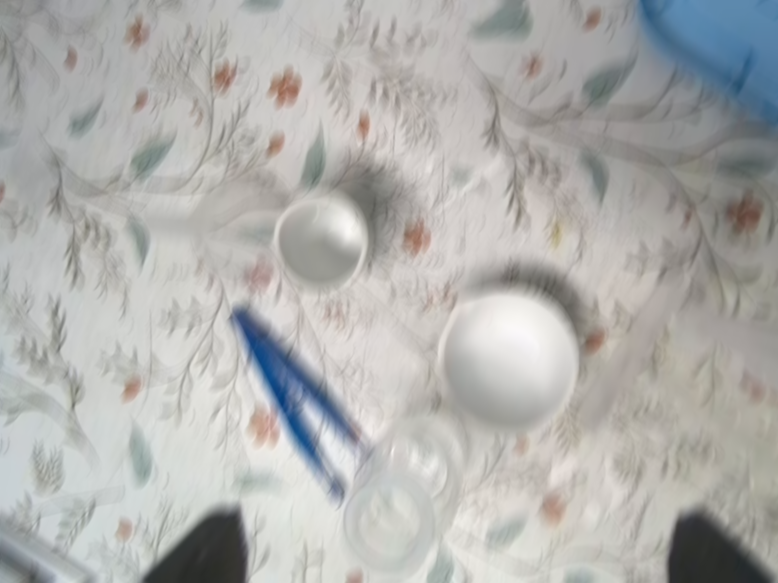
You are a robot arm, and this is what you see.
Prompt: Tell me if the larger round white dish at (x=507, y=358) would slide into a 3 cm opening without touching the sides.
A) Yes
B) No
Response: B

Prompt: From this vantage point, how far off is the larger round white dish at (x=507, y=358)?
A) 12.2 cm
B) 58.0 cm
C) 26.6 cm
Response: C

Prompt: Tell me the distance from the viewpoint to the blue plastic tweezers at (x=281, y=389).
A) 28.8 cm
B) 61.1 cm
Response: A

